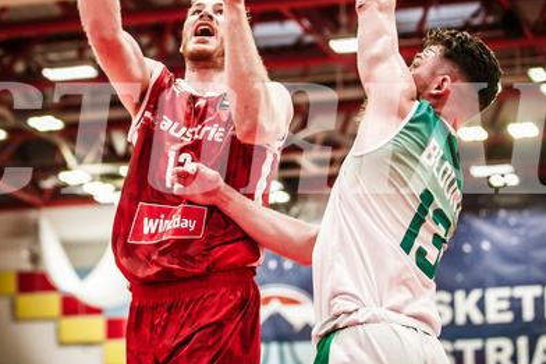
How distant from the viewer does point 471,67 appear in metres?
3.85

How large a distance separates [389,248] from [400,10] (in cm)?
1338

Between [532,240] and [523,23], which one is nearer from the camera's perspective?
[523,23]

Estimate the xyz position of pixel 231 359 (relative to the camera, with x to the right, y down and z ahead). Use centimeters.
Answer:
(-16, 67, 388)

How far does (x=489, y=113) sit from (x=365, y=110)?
1801 centimetres

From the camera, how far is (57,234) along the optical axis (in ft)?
82.6

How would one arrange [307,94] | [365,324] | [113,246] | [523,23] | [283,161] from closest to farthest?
[365,324]
[113,246]
[523,23]
[307,94]
[283,161]

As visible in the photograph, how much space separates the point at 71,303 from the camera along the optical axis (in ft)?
81.2

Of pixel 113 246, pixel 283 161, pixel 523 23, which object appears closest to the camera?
pixel 113 246

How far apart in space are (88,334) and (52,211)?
10.6 feet

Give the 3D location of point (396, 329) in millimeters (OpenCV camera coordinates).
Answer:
(399, 480, 3394)

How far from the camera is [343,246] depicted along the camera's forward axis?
3561 mm

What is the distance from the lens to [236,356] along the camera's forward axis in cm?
390

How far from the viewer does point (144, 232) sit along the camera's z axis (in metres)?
4.03

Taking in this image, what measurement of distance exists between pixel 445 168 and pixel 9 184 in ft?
60.5

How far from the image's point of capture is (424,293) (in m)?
3.58

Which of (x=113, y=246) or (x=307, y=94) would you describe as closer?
(x=113, y=246)

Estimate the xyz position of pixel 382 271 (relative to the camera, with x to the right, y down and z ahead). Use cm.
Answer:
(37, 30, 351)

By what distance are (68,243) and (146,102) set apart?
21.5 m

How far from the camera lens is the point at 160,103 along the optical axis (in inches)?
167

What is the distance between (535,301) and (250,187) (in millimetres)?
16815

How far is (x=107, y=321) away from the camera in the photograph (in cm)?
2428

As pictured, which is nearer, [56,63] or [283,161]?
[56,63]
